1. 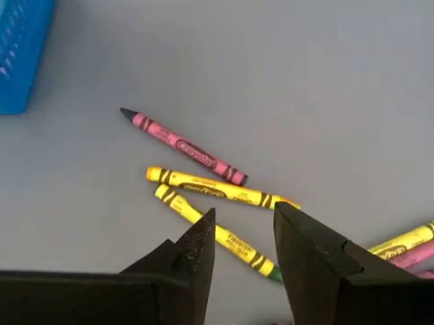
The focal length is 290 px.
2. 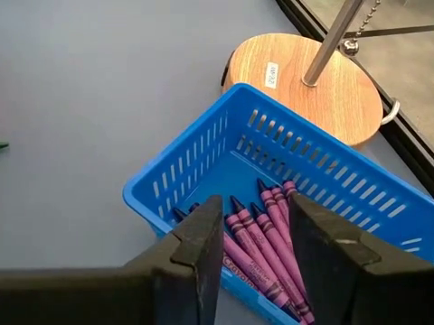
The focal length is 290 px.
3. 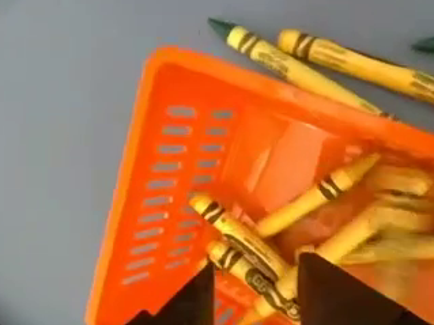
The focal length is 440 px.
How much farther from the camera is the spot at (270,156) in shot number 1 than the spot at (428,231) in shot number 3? 3.1 cm
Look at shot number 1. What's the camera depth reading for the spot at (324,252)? 6.8 cm
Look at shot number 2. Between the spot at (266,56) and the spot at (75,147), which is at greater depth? The spot at (266,56)
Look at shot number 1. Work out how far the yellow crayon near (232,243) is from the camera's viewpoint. 16.0 cm
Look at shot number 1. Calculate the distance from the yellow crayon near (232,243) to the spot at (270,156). 6.2 cm
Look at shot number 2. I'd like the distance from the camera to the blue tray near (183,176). 18.2 cm
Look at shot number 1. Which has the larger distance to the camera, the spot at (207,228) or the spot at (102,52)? The spot at (102,52)
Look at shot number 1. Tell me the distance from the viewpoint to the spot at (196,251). 6.7 cm
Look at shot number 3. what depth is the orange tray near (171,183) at 17.0 cm
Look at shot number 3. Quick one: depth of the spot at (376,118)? 11.4 cm
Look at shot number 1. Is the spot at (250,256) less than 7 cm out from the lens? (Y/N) N
